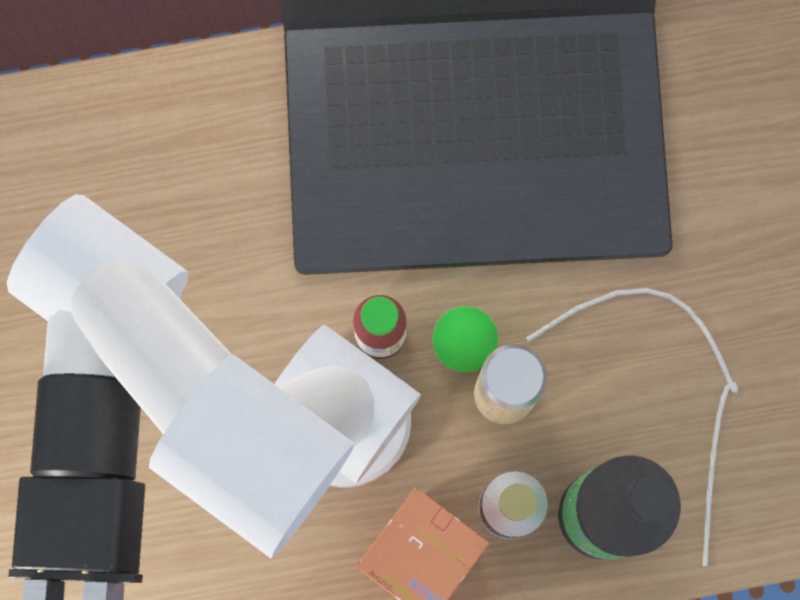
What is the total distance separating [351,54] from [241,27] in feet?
2.417

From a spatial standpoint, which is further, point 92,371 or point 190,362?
point 92,371

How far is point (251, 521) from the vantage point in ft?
3.366

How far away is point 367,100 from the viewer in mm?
1549

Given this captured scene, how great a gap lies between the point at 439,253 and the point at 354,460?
10.85 inches

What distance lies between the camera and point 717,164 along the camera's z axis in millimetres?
1553

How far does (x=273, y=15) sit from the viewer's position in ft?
7.342

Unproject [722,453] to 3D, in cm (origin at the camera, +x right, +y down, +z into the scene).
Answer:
(28.0, 13.3, 151.2)

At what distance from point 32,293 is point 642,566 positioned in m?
0.599

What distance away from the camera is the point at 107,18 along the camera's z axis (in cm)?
213.7

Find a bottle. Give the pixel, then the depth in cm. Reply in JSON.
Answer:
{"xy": [513, 505], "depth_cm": 139.2}

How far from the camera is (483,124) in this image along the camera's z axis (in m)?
1.545

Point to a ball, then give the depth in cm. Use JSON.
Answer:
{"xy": [464, 338], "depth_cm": 147.0}

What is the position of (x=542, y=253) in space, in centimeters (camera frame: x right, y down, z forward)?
(12.5, -4.1, 152.7)

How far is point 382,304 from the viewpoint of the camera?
4.663 ft

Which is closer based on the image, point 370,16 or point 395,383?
point 395,383

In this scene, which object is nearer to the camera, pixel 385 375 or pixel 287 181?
pixel 385 375

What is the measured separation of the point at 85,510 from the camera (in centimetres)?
116.3

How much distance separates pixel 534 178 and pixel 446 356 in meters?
0.184
